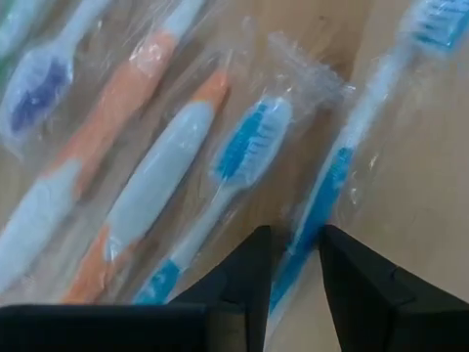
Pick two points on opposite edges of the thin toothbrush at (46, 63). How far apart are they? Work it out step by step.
Real size: about 1.7 cm
Opposite edges: (27, 52), (73, 79)
Size in pixels = sqrt((73 - 27)^2 + (79 - 52)^2) = 53 px
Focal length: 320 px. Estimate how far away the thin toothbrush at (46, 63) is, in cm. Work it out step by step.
Distance from the camera = focal length * real size / size in pixels = 320 * 1.7 / 53 = 10.3 cm
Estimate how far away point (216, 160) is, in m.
0.10
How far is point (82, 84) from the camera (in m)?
0.10
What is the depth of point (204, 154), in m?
0.10
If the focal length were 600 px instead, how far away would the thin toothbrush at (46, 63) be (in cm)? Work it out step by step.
Distance from the camera = focal length * real size / size in pixels = 600 * 1.7 / 53 = 19.2 cm
